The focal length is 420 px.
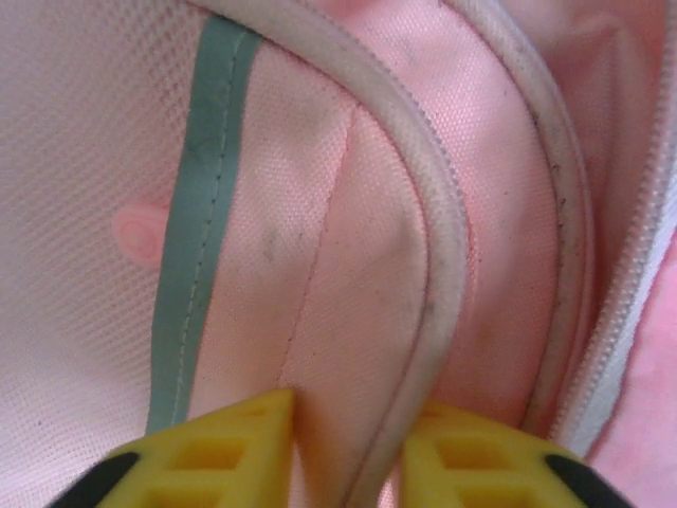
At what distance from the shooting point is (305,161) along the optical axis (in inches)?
3.30

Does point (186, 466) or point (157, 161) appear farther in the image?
point (157, 161)

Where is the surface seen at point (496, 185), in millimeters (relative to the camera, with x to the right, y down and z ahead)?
(32, -14, 84)

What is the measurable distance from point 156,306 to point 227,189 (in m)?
0.036

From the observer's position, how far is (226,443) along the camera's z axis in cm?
7.1

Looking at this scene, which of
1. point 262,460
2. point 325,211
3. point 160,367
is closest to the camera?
point 262,460

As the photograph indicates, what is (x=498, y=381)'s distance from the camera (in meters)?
0.093

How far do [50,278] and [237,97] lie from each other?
0.228 feet

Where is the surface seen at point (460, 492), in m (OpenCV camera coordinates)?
(0.017, 0.033, 0.057)

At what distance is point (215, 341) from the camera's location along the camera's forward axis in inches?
3.96

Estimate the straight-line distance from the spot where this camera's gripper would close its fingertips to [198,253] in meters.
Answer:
0.048

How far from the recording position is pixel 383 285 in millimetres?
78

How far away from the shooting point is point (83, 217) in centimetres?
10.1

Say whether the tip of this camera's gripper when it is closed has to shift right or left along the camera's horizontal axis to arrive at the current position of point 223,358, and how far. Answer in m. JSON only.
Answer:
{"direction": "left", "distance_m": 0.029}

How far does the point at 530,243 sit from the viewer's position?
89mm

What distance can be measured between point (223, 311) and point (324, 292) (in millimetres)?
27

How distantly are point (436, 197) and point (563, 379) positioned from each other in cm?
5.1

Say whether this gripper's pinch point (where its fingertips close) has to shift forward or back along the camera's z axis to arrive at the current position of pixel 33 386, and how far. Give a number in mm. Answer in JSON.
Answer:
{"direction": "forward", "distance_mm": 25}

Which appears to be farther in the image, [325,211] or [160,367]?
[160,367]

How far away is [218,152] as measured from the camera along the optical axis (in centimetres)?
8.8

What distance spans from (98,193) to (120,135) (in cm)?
1.5

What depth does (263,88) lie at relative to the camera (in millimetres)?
82

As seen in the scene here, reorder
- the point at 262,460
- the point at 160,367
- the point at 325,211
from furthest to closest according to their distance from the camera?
the point at 160,367
the point at 325,211
the point at 262,460

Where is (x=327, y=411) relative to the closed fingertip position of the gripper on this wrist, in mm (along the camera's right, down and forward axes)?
(-3, -3, -11)

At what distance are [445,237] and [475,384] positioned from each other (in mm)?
39

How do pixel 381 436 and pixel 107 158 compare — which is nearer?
pixel 381 436

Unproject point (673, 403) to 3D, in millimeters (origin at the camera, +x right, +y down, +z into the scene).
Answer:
(70, 31, 86)
